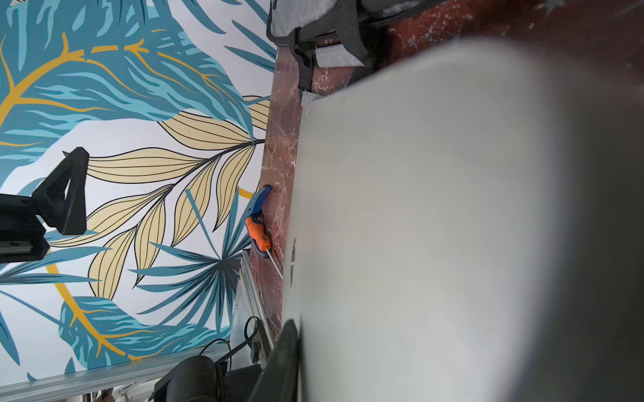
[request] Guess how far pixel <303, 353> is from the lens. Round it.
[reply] About 0.09 metres.
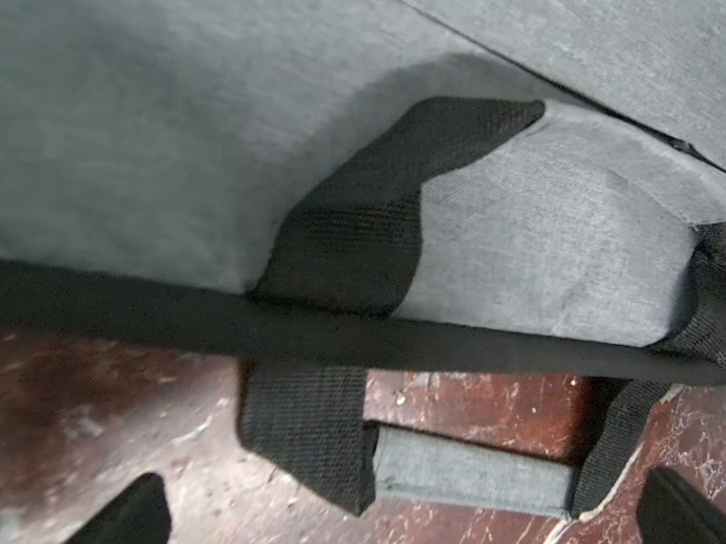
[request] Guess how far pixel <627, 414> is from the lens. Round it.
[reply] About 0.20 metres.
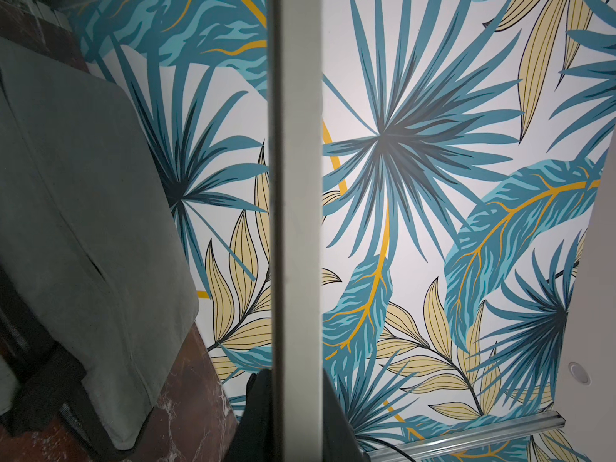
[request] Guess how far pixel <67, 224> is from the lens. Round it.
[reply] About 0.25 metres.
